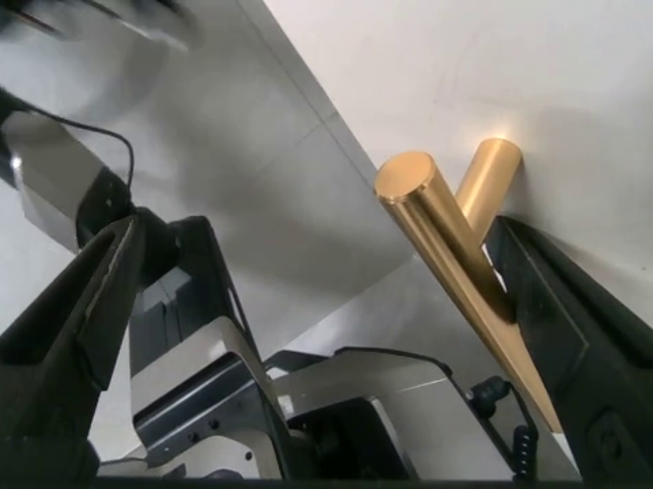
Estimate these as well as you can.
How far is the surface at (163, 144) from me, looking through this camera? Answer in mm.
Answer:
651 mm
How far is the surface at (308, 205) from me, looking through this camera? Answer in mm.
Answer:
789 mm
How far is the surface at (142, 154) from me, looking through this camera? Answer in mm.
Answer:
660 mm
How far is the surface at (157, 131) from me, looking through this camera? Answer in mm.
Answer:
634 mm
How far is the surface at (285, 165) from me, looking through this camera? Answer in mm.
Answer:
722 mm
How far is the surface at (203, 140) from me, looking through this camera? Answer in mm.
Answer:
660 mm
